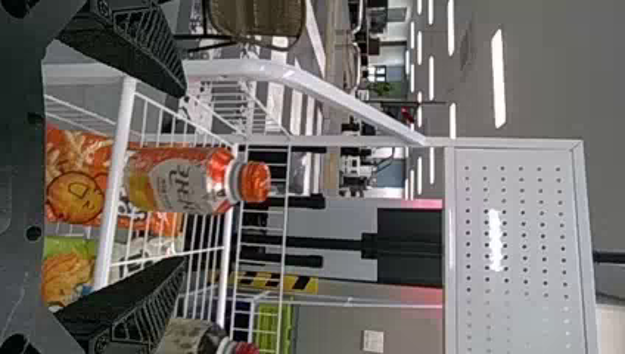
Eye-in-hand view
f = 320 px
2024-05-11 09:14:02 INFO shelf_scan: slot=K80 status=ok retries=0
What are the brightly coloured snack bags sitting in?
The snack bags are in a white wire basket.
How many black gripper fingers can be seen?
Two gripper fingers.
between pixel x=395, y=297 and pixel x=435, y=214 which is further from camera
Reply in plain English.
That would be pixel x=395, y=297.
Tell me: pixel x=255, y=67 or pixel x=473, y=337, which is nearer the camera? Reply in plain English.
Pixel x=255, y=67 is the nearer one.
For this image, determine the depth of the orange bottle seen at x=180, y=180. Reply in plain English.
About 285 mm.
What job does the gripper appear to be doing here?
It seems to be picking up or placing a drink bottle at a wire rack of snacks.
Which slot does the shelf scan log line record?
The log line records slot K80.
